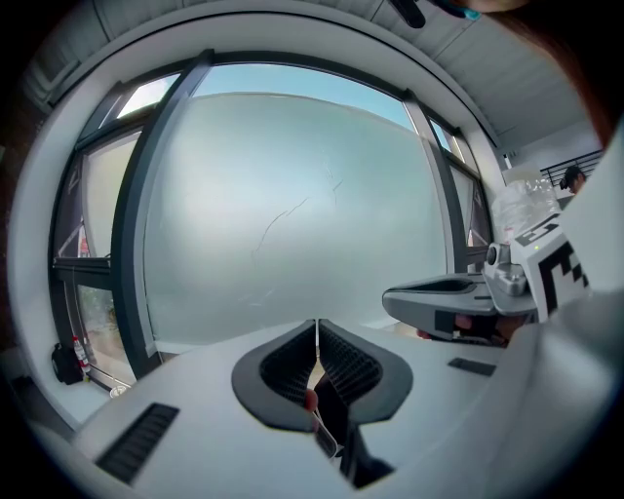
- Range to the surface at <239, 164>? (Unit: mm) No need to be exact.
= 507
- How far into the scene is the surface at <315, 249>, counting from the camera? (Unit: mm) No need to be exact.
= 558
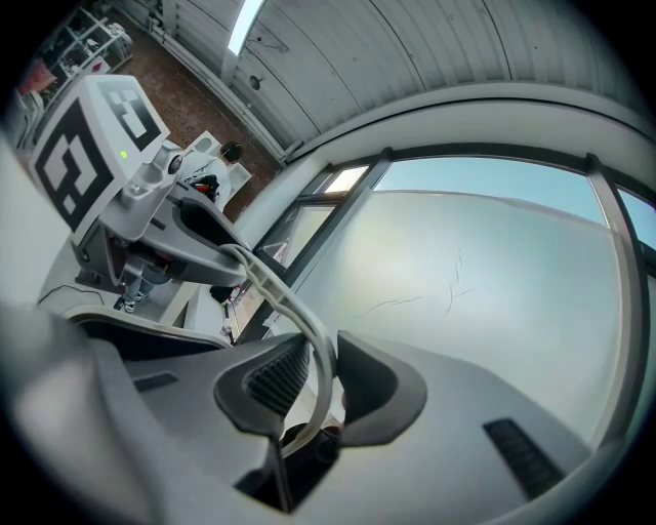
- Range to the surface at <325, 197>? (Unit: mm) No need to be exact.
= 1391
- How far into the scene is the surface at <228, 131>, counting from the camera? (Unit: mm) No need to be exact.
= 1871
